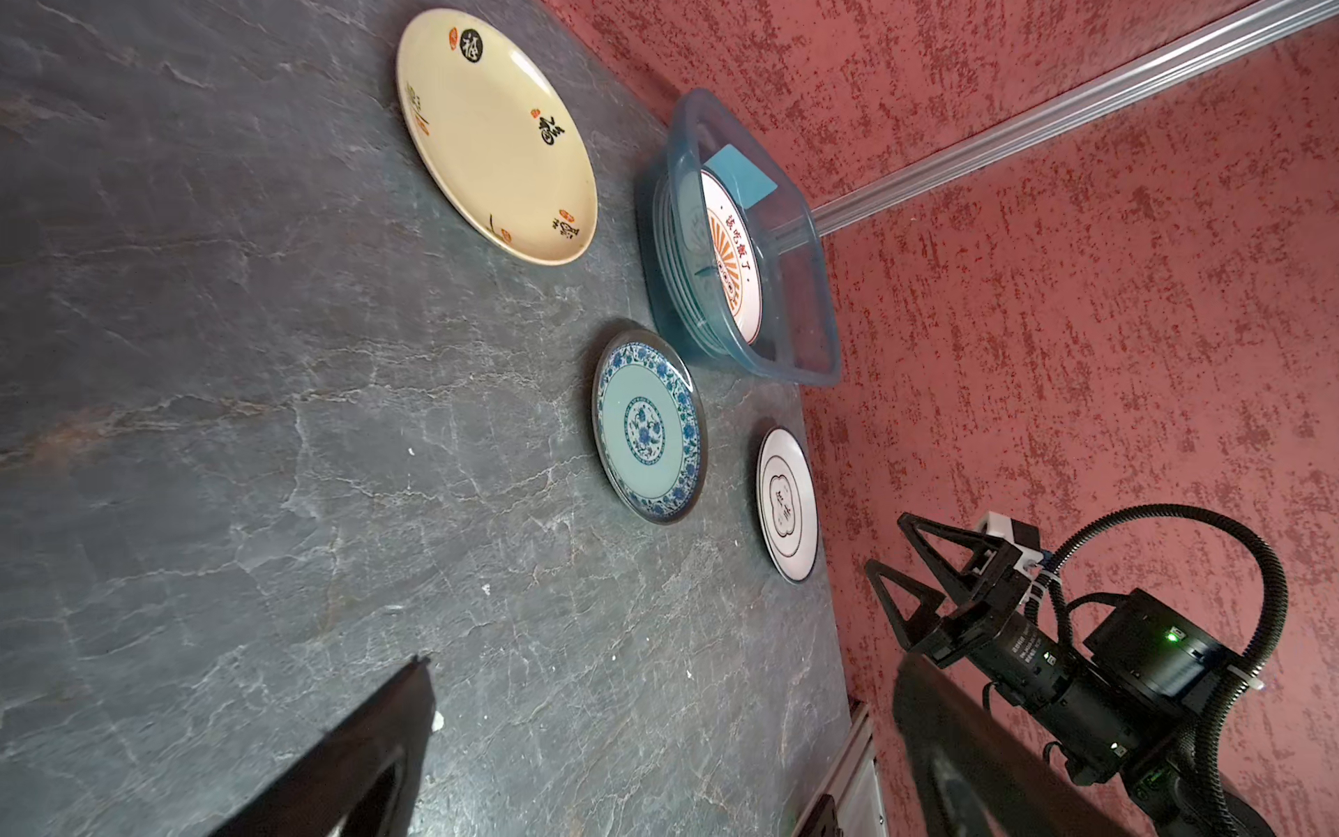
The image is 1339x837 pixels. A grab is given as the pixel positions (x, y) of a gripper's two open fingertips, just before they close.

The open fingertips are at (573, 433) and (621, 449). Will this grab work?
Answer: Yes

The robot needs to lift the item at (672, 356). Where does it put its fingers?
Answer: [[562, 400], [625, 434]]

